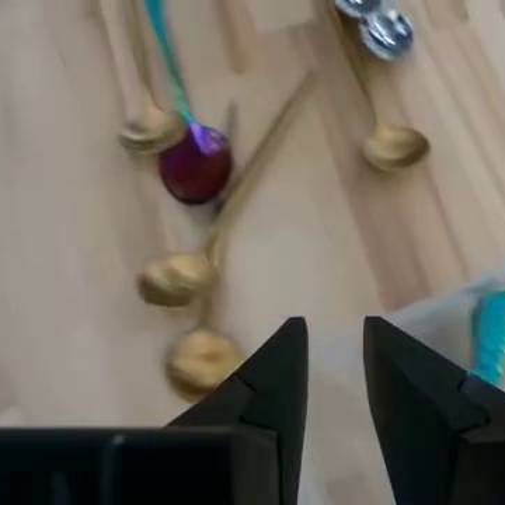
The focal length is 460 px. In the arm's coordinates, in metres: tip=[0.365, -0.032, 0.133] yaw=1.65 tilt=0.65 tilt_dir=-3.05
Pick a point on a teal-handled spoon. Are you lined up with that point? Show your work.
Teal-handled spoon: at (491, 337)
Where the gripper would land if lowered vertically: (321, 366)
Gap right in the image ≈ 0.075 m
Gap up in the image ≈ 0.010 m
Image right, in the arm's axes = (cos(yaw), sin(yaw)) = (cos(1.65), sin(1.65)) = (-0.079, 0.997)
Image up, in the arm's axes = (-sin(yaw), cos(yaw)) = (-0.997, -0.079)
Move = gap right × image right + gap up × image up = 0.075 × (-0.079, 0.997) + 0.010 × (-0.997, -0.079) = (-0.016, 0.074) m
Goal = tip + move = (0.365, -0.032) + (-0.016, 0.074) = (0.349, 0.042) m
Distance to move = √((-0.016)² + 0.074²) = 0.076 m
Lined up (within 0.02 m)? 0.076 ≥ 0.02, so no
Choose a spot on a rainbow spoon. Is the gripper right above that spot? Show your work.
Rainbow spoon: at (194, 166)
Where the gripper would land if lowered vertically: (321, 366)
Gap right in the image ≈ -0.069 m
Gap up in the image ≈ 0.106 m
Image right, in the arm's axes = (cos(yaw), sin(yaw)) = (cos(1.65), sin(1.65)) = (-0.079, 0.997)
Image up, in the arm's axes = (-sin(yaw), cos(yaw)) = (-0.997, -0.079)
Move = gap right × image right + gap up × image up = -0.069 × (-0.079, 0.997) + 0.106 × (-0.997, -0.079) = (-0.100, -0.077) m
Goal = tip + move = (0.365, -0.032) + (-0.100, -0.077) = (0.265, -0.109) m
Distance to move = √((-0.100)² + (-0.077)²) = 0.126 m
Lined up (within 0.02 m)? 0.126 ≥ 0.02, so no
